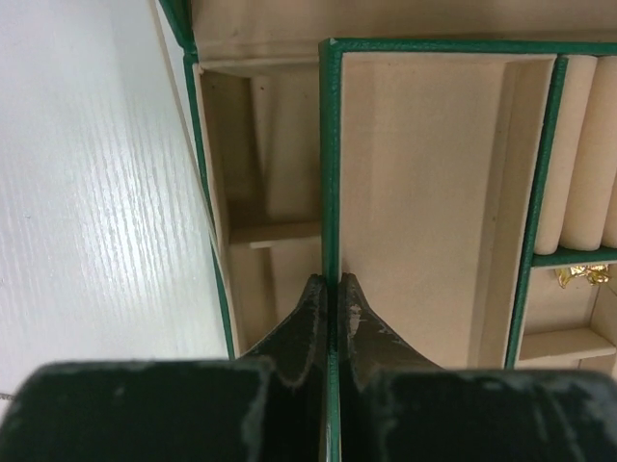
farthest of the open green box at (257, 192) and the tan divided tray at (426, 173): The open green box
more distant of pixel (492, 304) / pixel (332, 155): Pixel (492, 304)
camera range to pixel (93, 199): 219 mm
camera range gap pixel (84, 336) over pixel (506, 301): 95 mm
